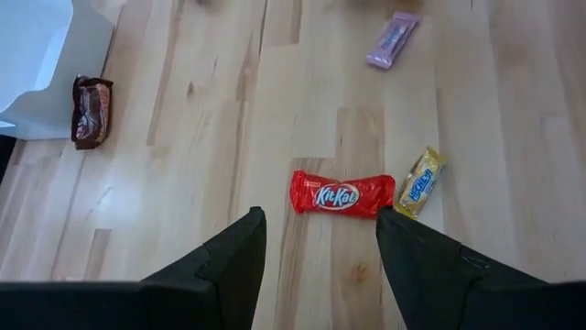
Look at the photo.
[request] If a depth image from this camera shows near things brighter, would the yellow candy near [417, 186] appear brighter than the brown candy near [92, 88]?
[reply] yes
[request] Which direction should the yellow candy near [417, 186] be pushed, away from the camera or toward the camera, so it ends up the same distance from the lens as the brown candy near [92, 88]?
[reply] away from the camera
[request] If the picture were gradually cropped from its right side, which of the brown candy near [92, 88] or the yellow candy near [417, 186] would survive longer?
[reply] the brown candy
[request] Suppose the yellow candy near [417, 186] gets packed so it sits right over the brown candy near [92, 88]. In the photo, does the yellow candy near [417, 186] move left or right?
[reply] left
